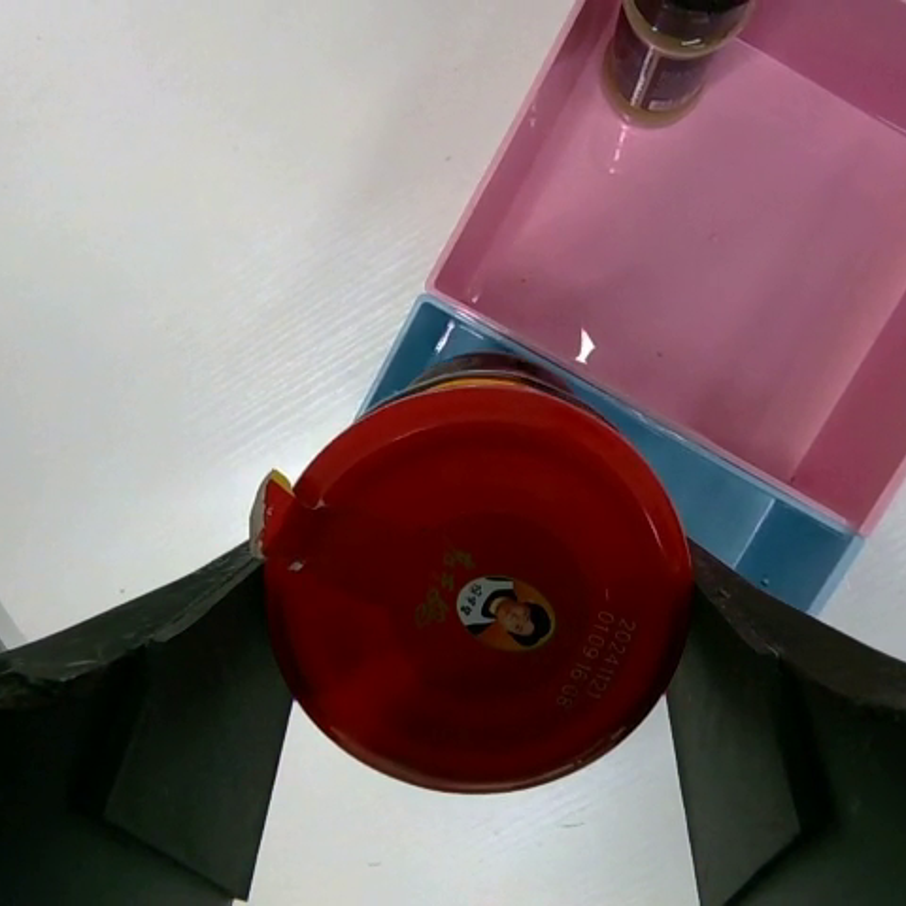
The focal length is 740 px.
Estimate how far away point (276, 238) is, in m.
0.308
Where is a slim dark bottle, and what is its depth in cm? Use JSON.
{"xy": [667, 42], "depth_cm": 21.9}
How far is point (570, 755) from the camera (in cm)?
11.5
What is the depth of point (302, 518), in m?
0.108
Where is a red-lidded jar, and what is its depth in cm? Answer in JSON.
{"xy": [478, 555], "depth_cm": 11.0}
